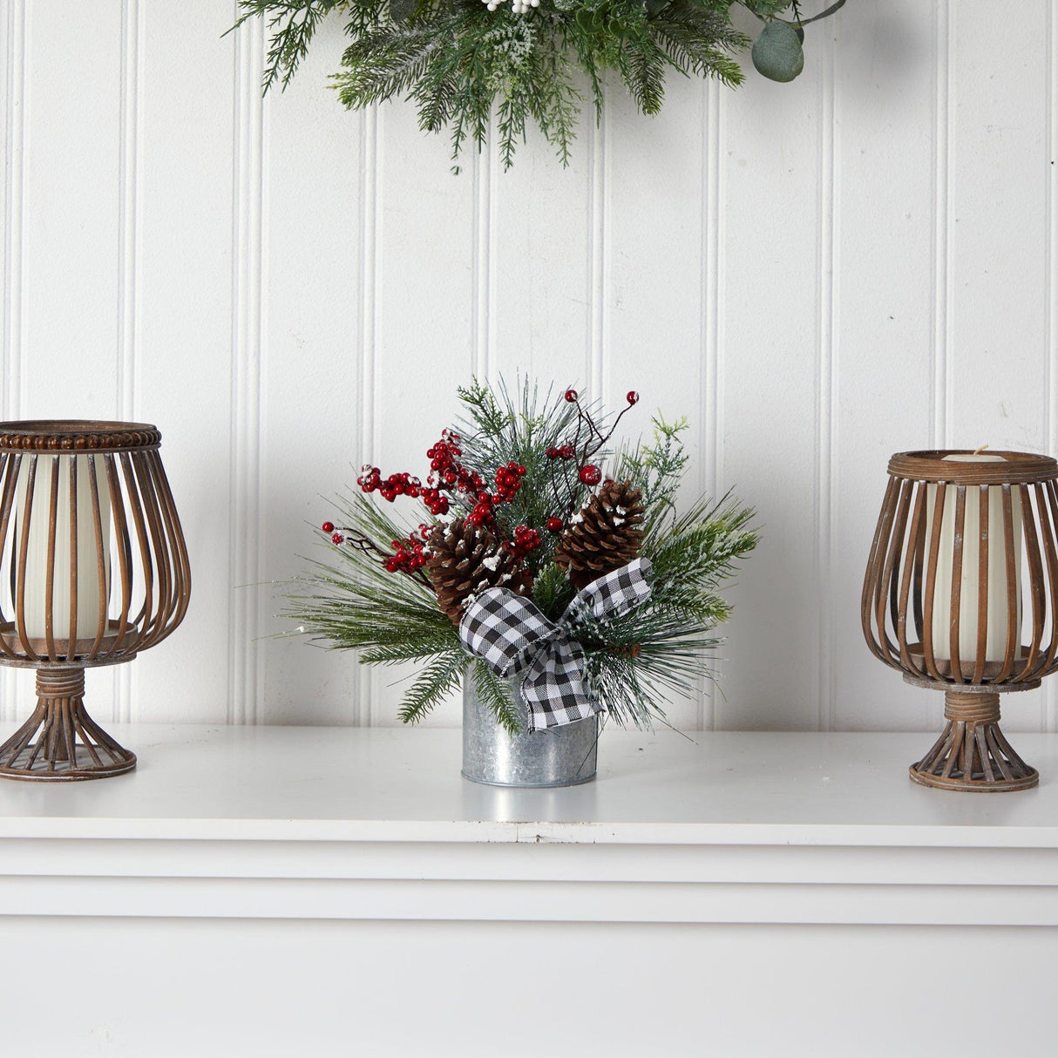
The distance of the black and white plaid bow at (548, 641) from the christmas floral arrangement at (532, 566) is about 0.07 metres.
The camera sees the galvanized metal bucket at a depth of 1.36 metres.
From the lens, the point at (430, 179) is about 1.54 metres away.
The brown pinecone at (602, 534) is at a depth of 1.31 metres.
